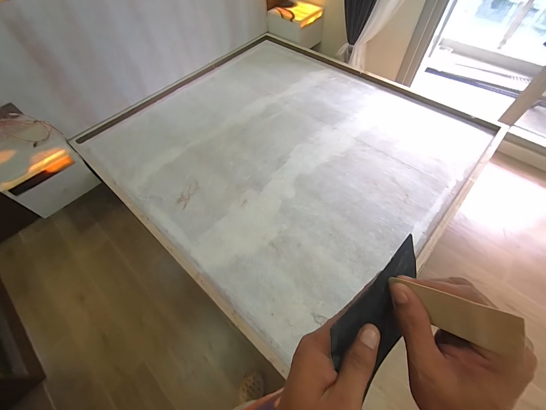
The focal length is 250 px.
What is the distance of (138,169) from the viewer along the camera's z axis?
1515mm

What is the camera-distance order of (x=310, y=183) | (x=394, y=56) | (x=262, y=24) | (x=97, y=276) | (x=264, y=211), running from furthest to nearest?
(x=262, y=24) → (x=394, y=56) → (x=97, y=276) → (x=310, y=183) → (x=264, y=211)

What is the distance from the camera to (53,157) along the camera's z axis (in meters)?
1.27

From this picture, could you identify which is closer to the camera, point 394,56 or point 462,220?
point 462,220

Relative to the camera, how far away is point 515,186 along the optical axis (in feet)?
6.02

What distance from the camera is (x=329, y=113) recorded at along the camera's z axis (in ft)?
5.72

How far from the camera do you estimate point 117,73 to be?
1.68 m

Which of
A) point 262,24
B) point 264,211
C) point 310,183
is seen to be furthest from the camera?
point 262,24

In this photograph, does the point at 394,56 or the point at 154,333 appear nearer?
the point at 154,333

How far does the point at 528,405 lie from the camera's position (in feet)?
3.83

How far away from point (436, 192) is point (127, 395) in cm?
196.6

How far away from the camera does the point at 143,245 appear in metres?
1.71

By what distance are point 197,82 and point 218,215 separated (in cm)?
128.5

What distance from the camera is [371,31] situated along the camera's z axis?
6.771 ft

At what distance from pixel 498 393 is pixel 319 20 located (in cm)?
287.0

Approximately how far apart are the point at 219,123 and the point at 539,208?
2.36m

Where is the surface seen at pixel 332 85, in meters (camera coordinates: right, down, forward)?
(0.456, -0.904, 1.886)

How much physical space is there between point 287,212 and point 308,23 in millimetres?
1996

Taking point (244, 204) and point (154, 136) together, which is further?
point (154, 136)

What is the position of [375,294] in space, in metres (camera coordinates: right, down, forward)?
(0.087, 0.075, 0.209)

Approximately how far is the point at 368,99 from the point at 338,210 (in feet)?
3.21

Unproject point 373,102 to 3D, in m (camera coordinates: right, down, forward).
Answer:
(0.713, -0.724, 1.763)

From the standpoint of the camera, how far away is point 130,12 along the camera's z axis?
157.6 centimetres
